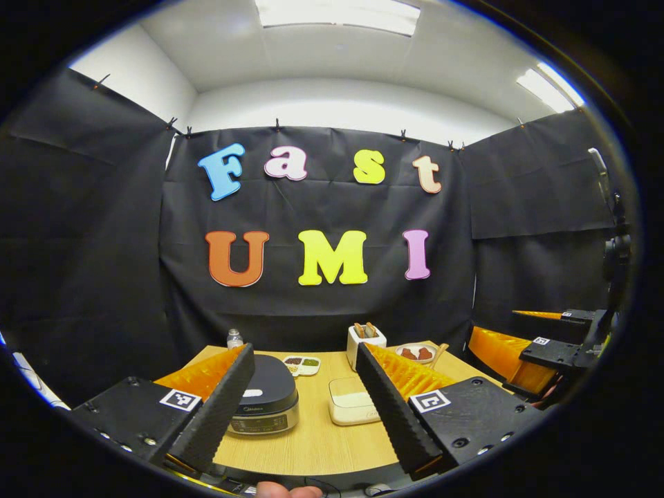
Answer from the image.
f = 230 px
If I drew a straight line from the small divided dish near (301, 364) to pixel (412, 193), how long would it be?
approx 107.9 cm
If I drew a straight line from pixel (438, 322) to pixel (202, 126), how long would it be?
approx 194.0 cm
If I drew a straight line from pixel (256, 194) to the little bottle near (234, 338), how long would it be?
approx 77.4 cm
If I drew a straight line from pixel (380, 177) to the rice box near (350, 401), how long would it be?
approx 116.3 cm
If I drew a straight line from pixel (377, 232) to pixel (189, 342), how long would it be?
approx 121.5 cm
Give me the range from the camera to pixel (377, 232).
111.2 cm or so.
